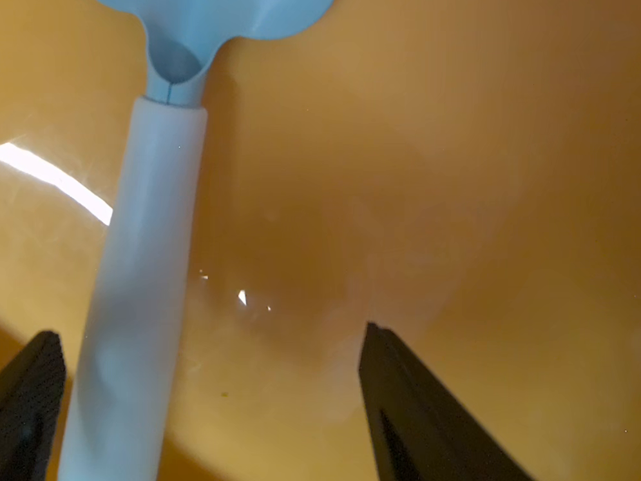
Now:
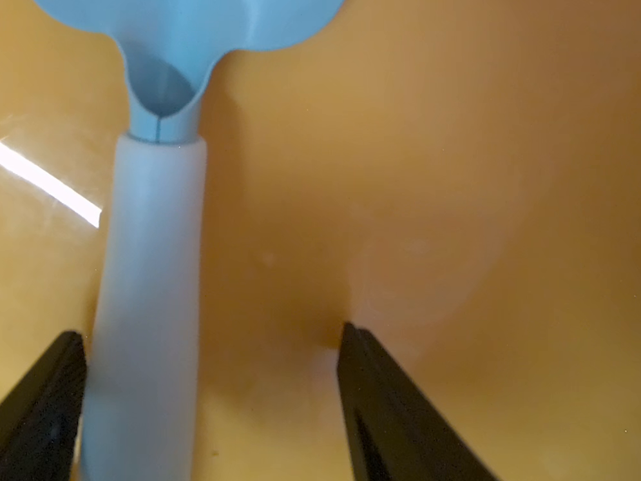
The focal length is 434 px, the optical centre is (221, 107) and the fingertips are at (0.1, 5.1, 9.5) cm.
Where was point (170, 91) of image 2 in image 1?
[181, 65]
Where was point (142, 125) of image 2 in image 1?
[156, 89]
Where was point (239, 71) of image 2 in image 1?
[240, 56]
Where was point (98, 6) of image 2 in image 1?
out of view
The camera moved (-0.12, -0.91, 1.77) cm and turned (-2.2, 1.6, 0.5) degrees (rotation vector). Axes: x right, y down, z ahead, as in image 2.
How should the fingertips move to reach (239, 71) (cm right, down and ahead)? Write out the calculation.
In image 1: (240, 56)
Lens distortion: small
With the camera's turn undone = (240, 56) rotated by (2.2, -1.6, -0.5) degrees = (227, 39)
Parallax in y = 39 - 71 = -32 px
Pixels from centre = 39 - 107 = -68 px
Depth = (focal length * move down - pixels from centre * move ahead) / parallax = (434 * (-0.91) - (-68) * 1.77) / (-32) = (-394.94 - (-120.36)) / (-32) = -274.58 / (-32) = 8.6 cm
Right of the camera = (x - centre x) * depth / focal length = (239 - 221) * 8.6 / 434 = 0.4 cm
Down from the camera = (y - centre y) * depth / focal length = (71 - 107) * 8.6 / 434 = -0.7 cm
Offset = (right, down, depth) - fingertips = (0.4, -0.7, 8.6) - (0.1, 5.1, 9.5) = (0.3, -5.8, -0.9) cm
If I closed now, would that point be between the fingertips? no
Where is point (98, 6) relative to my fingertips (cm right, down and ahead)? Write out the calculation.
In image 1: out of view, so can't triangulate
Depth by eye ≈ 8.6 cm
Right of the camera = (x - centre x) * depth / focal length = (98 - 221) * 8.6 / 434 = -2.4 cm
Down from the camera = (y - centre y) * depth / focal length = (6 - 107) * 8.6 / 434 = -2.0 cm
Offset = (right, down, depth) - fingertips = (-2.4, -2.0, 8.6) - (0.1, 5.1, 9.5) = (-2.5, -7.1, -0.9) cm
If I closed now, would that point be between the fingertips? no
